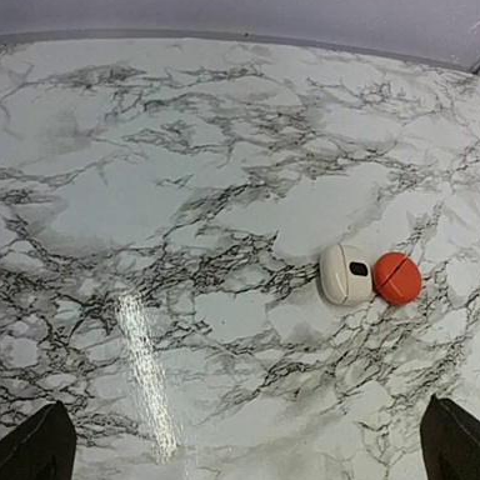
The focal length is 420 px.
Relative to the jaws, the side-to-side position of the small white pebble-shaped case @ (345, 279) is 3.2 in to the right.
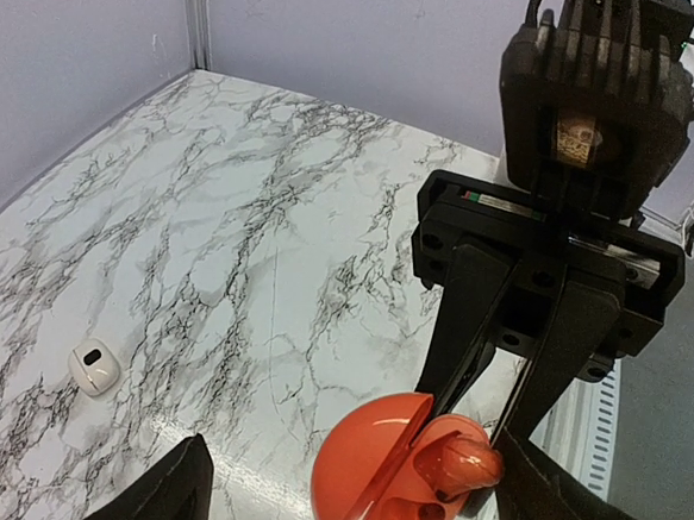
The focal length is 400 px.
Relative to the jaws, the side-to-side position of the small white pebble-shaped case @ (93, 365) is 9.1 in to the left.
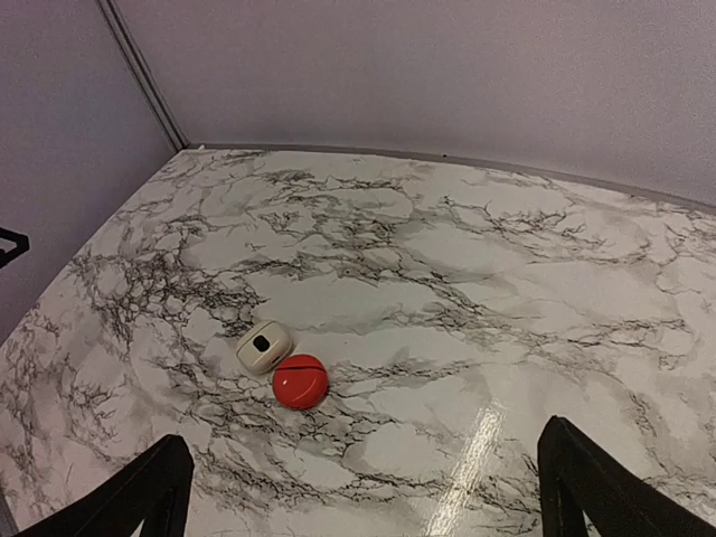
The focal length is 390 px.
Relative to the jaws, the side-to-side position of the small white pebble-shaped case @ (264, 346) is 3.0 in to the left.
